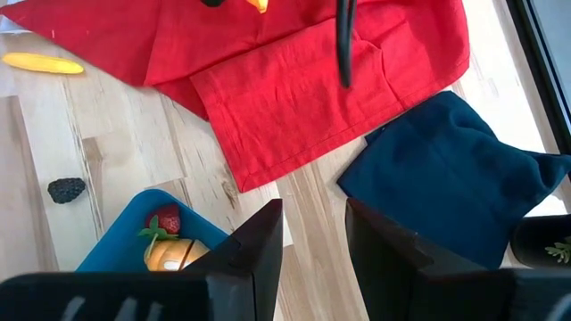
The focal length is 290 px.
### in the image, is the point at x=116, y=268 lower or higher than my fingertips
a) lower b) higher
a)

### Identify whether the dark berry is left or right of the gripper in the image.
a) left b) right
a)

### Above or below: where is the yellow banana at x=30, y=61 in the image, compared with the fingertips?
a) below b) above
b)

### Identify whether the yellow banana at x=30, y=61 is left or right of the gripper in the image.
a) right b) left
b)

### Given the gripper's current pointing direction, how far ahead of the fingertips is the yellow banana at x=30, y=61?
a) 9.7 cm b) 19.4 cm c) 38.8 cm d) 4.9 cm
b)

